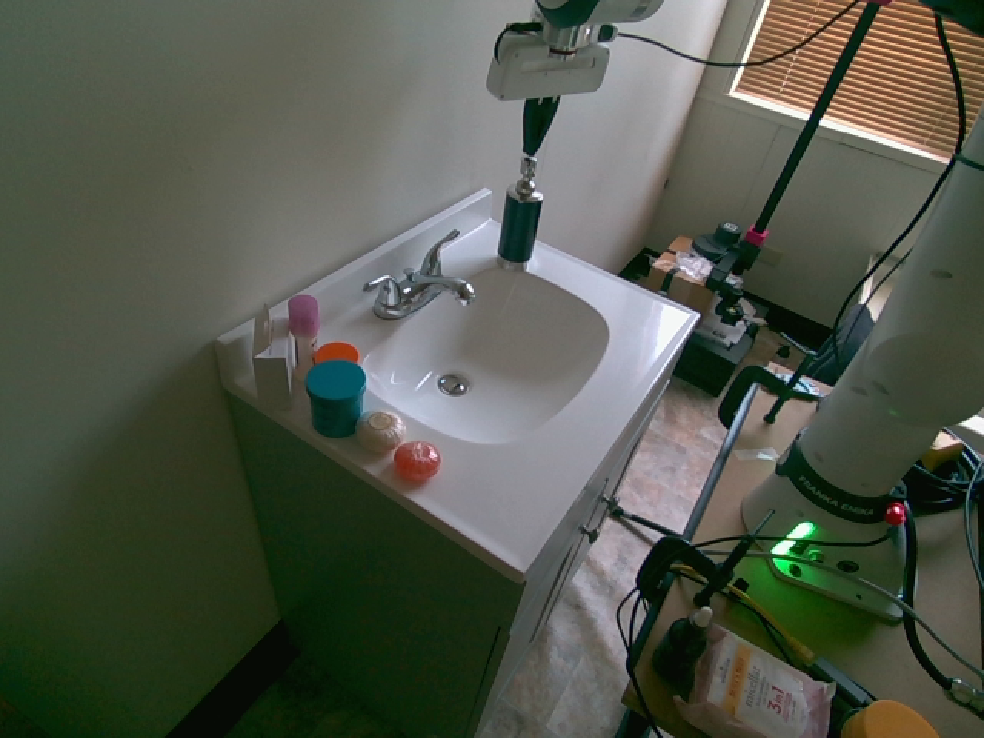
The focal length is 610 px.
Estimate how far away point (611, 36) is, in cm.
86.4
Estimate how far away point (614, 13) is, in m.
0.712
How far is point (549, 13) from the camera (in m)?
0.695
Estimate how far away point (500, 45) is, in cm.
80.5
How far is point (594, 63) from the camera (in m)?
0.903
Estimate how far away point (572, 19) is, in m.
0.688
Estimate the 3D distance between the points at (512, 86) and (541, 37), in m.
0.072
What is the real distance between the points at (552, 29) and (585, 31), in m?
0.046
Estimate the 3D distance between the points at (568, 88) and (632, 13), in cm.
18.1
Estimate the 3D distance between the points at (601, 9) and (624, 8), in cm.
4.0
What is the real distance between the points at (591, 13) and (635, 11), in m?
0.079
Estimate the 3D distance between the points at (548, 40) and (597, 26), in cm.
7.5
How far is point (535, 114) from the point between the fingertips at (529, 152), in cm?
7.2
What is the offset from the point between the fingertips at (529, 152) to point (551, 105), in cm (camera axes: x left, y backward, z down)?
-2.9, 5.7, -5.2
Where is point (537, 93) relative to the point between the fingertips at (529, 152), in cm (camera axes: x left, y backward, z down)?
-0.5, 9.8, -5.2
